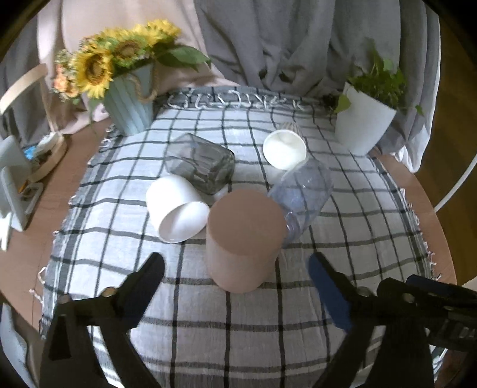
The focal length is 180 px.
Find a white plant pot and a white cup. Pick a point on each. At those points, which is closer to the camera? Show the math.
White plant pot: at (364, 119), depth ≈ 29.2 cm
White cup: at (176, 206), depth ≈ 17.9 cm
Compare the depths: 17.9 < 29.2
Answer: white cup
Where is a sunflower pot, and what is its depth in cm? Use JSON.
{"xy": [131, 101], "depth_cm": 29.4}
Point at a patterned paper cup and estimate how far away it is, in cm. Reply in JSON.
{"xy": [285, 148], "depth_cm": 28.5}
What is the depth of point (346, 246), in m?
0.23
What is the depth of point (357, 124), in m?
0.32
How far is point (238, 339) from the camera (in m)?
0.16
